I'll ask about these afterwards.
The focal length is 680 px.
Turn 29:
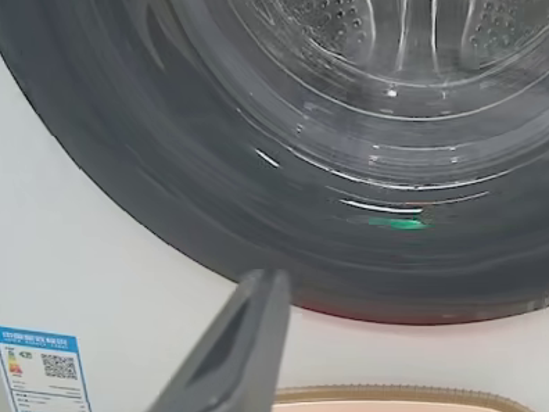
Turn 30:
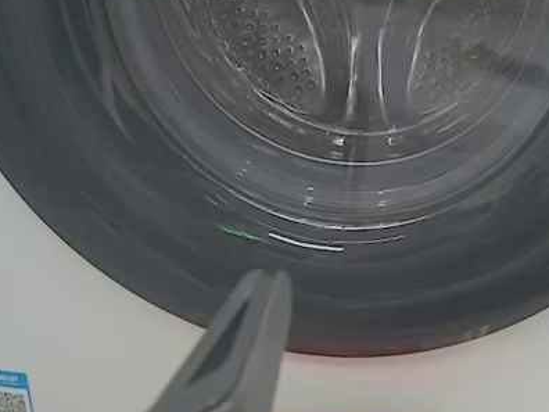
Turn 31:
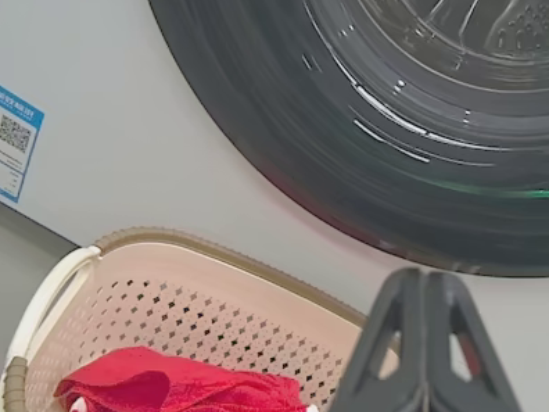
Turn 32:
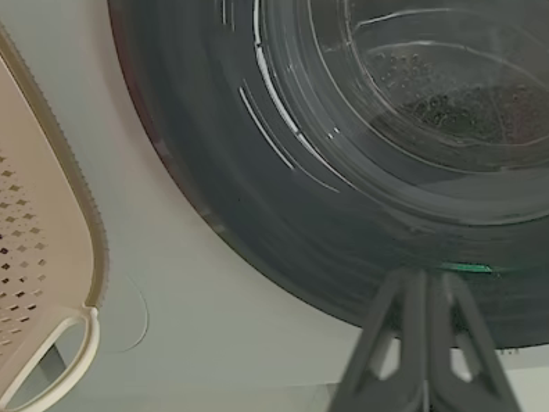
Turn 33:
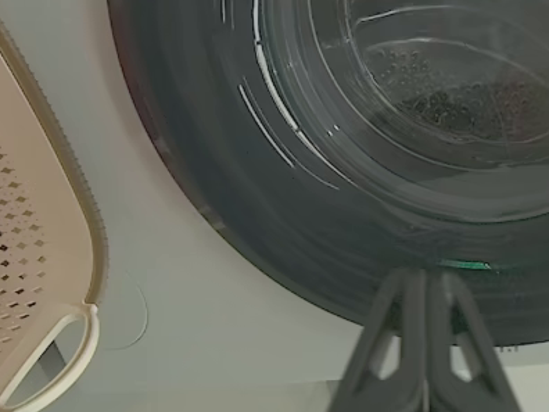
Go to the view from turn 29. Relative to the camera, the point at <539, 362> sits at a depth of 48 centimetres.
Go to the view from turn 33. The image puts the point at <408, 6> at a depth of 48 centimetres.
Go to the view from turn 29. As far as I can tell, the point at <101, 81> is 43 centimetres from the camera.
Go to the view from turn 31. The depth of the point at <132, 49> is 53 centimetres.
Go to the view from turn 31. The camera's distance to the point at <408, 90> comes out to 48 centimetres.
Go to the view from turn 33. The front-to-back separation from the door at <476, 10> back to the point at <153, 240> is 11 centimetres.
